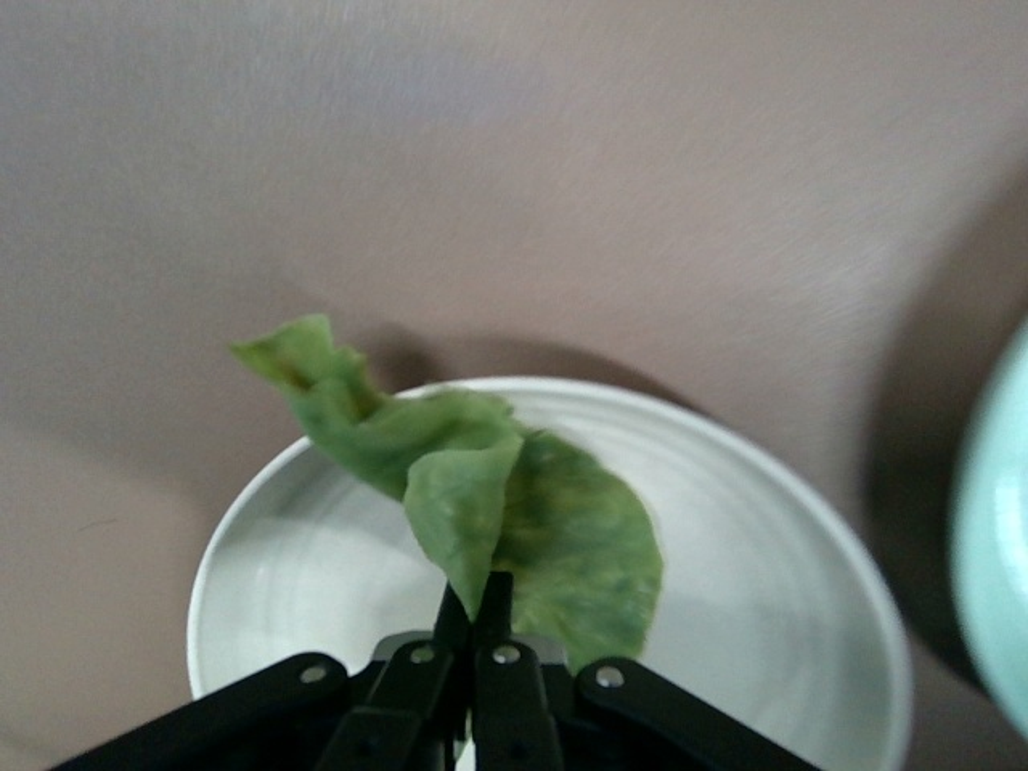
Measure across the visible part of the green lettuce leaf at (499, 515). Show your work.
Real size ≈ 12.3 cm
Endpoints: (233, 348), (652, 612)
Size in pixels = √((652 - 233)² + (612 - 348)²) = 495 px
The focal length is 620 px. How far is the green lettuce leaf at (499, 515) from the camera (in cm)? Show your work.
Depth = focal length × real size / size in pixels = 620 × 12.3 / 495 = 15.4 cm
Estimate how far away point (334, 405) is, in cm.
13.7
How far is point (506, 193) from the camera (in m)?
0.158
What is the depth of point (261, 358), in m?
0.141
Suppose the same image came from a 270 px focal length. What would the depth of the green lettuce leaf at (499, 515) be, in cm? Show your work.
Depth = focal length × real size / size in pixels = 270 × 12.3 / 495 = 6.7 cm
